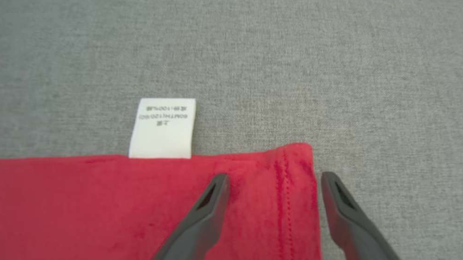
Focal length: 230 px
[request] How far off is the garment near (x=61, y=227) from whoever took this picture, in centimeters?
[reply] 9.3 centimeters
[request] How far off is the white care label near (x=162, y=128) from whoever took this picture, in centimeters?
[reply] 10.5 centimeters
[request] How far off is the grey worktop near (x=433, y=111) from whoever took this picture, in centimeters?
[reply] 13.4 centimeters
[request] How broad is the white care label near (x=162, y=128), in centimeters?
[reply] 2.7 centimeters
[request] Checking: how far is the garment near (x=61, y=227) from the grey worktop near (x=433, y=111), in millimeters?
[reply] 198 millimeters
